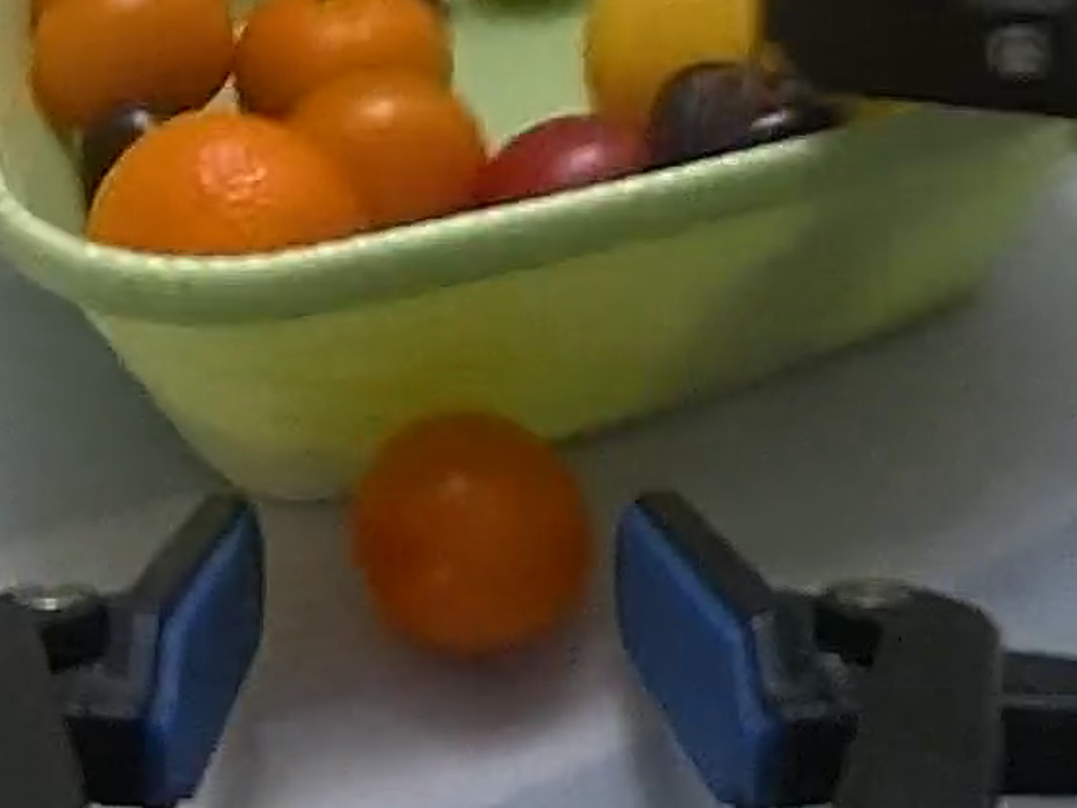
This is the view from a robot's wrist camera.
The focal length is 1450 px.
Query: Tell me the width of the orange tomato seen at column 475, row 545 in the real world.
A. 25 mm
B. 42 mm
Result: A
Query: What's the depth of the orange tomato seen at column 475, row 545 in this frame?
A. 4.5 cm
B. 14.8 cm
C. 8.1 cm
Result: B
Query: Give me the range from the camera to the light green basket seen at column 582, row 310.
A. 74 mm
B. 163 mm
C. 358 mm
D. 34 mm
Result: B
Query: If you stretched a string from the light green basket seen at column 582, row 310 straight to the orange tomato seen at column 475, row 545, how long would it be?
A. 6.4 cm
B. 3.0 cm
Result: B
